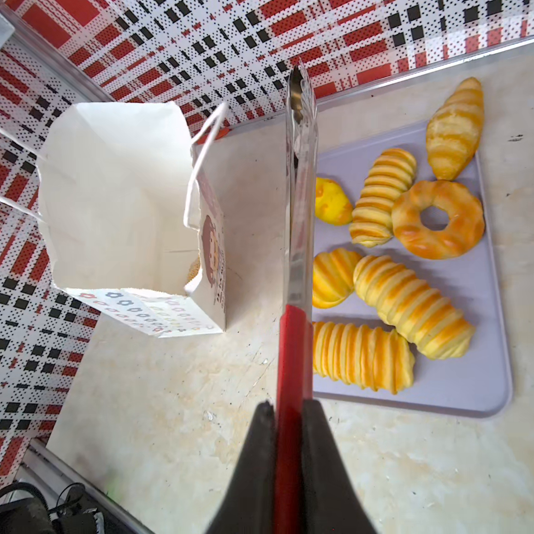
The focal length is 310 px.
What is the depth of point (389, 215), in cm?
41.2
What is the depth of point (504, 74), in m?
0.447
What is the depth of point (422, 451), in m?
0.324
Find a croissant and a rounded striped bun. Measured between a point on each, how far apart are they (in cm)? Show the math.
Croissant: at (456, 126), depth ≈ 39.2 cm
Rounded striped bun: at (336, 275), depth ≈ 40.6 cm
Difference across the image ≈ 23.1 cm
Depth difference = 40.6 − 39.2 = 1.4 cm
Distance = √(difference across the image² + depth difference²) = √(23.1² + 1.4²) = 23.1 cm
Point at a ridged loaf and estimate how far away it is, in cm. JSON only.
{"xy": [381, 196], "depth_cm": 42.6}
